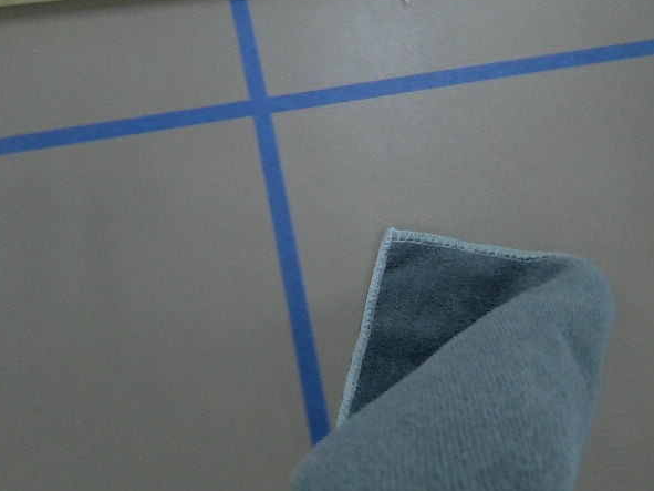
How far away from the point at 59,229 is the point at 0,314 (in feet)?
0.159

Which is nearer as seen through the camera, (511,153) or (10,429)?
(10,429)

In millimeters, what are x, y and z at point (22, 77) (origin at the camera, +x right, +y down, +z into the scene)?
(-168, -93, 282)

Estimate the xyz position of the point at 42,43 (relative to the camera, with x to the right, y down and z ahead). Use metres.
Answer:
(-0.160, -0.113, 0.288)

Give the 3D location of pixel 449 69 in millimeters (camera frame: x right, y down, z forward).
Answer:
(70, -100, 292)

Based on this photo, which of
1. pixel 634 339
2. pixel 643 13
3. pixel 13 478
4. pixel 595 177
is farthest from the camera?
pixel 643 13

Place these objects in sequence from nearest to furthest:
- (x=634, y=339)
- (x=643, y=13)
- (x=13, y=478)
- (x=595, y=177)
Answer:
(x=13, y=478) → (x=634, y=339) → (x=595, y=177) → (x=643, y=13)

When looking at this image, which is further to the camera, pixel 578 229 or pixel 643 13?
pixel 643 13

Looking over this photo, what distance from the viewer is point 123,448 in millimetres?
234

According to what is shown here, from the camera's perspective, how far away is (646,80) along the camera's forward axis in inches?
11.60

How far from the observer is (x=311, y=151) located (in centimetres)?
27.6

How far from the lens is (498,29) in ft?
0.985

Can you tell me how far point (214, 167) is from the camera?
272mm

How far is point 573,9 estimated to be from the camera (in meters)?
0.306

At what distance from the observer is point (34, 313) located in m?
0.249

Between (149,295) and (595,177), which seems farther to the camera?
(595,177)

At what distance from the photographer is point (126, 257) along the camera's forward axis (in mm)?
258

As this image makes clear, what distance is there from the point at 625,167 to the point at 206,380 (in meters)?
0.248

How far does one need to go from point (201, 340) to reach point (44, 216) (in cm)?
10.5

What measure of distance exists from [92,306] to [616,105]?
30.2 centimetres

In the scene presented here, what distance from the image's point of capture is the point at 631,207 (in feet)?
0.897

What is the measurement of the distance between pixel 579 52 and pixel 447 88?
0.272ft

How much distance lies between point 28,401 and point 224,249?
4.50 inches
